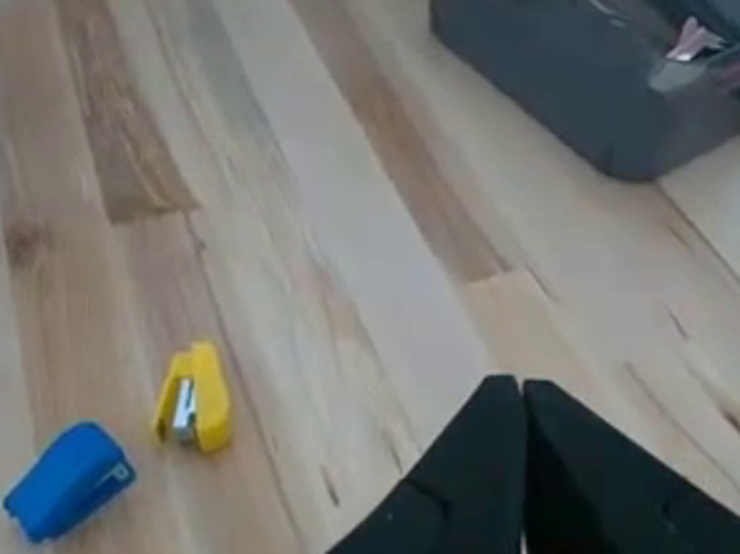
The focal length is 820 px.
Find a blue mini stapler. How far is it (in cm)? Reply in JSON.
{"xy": [81, 472], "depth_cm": 27.0}
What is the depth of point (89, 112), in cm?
42.1
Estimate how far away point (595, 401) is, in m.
0.34
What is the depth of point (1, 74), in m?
0.43
